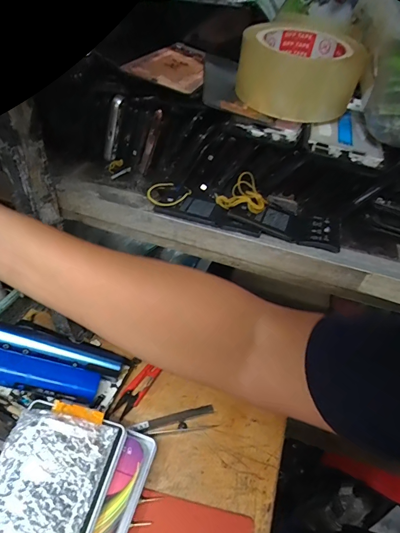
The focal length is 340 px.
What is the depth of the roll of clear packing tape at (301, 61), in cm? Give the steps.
Opposite edges: (237, 68), (366, 68)
True size: about 11.9 cm
Apparent size = 366 - 237 = 129 px
Depth = focal length * true size / apparent size = 340 * 11.9 / 129 = 31.4 cm
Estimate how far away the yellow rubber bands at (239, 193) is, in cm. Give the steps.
Opposite edges: (217, 205), (252, 174)
True size: about 4.4 cm
Apparent size = sqrt((252 - 217)^2 + (205 - 174)^2) = 47 px
Depth = focal length * true size / apparent size = 340 * 4.4 / 47 = 31.8 cm
